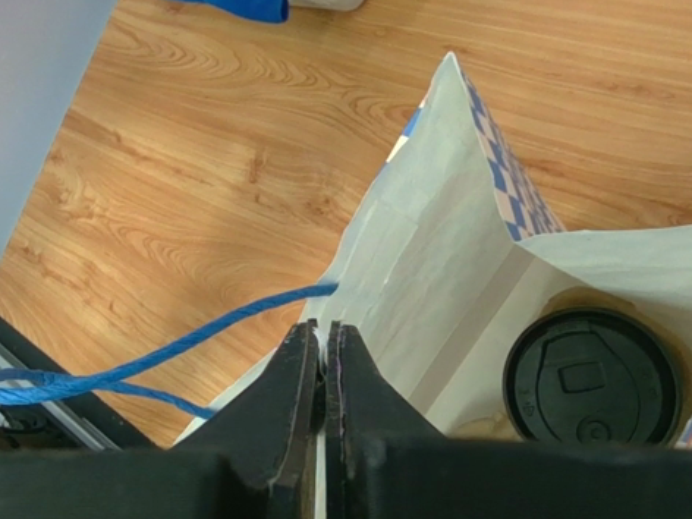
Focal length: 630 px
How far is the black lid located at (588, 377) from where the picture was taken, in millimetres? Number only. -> 332
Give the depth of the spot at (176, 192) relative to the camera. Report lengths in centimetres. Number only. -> 66.2
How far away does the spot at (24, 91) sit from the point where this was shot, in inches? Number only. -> 30.3
